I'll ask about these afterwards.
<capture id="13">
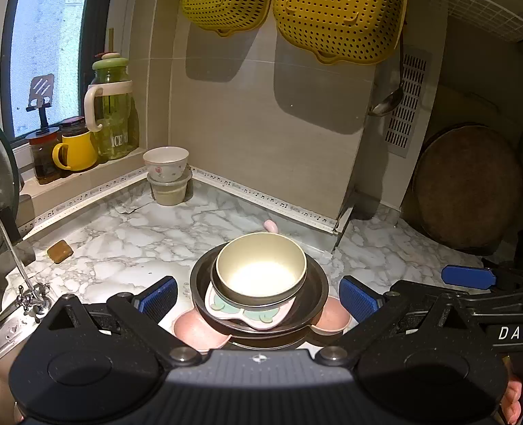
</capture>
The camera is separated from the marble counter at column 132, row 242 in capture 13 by 48.3 centimeters.
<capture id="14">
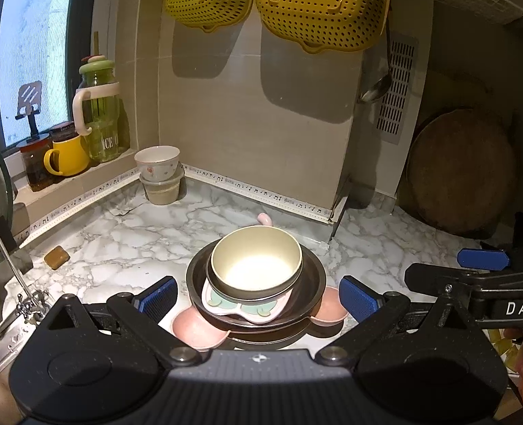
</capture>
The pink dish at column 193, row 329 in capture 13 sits 30.5 centimeters from the camera.
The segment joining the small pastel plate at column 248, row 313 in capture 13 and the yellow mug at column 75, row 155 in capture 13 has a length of 47.7 centimeters.
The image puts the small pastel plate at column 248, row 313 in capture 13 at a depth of 27.8 centimeters.
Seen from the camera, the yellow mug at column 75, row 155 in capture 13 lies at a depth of 43.6 centimeters.
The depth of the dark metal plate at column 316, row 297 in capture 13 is 31.9 centimeters.
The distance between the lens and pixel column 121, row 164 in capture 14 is 56.3 centimeters.
